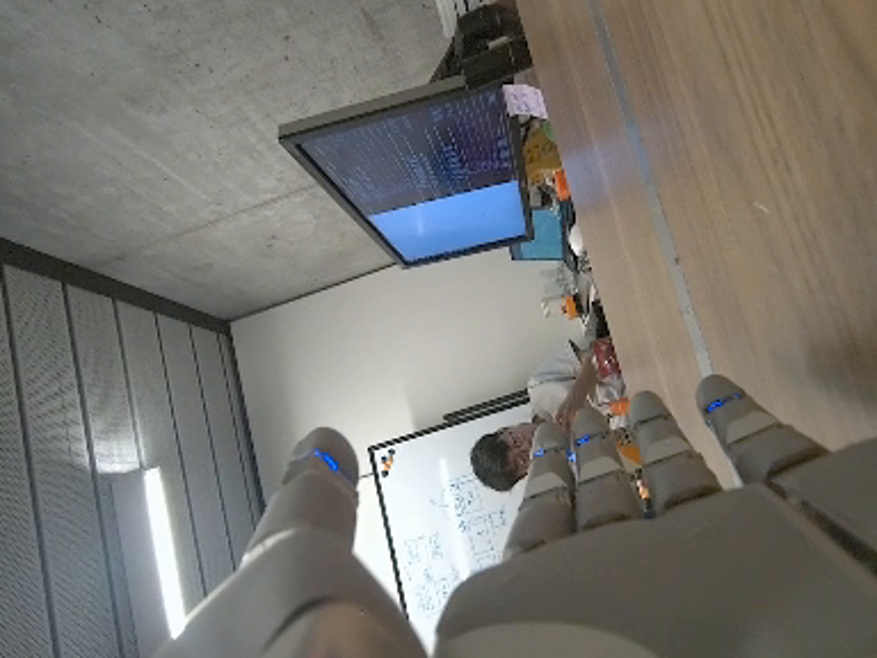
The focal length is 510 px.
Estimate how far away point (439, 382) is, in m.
2.319
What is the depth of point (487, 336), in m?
2.299
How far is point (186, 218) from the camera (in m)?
1.698
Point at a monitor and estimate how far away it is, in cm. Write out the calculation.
Pixel: (412, 156)
Endpoints: (339, 201), (519, 149)
Size in pixels = sqrt((519 - 339)**2 + (201 - 149)**2) = 187 px
True size ~ 36.0 cm
Distance = focal length * true size / size in pixels = 510 * 36.0 / 187 = 98.2 cm
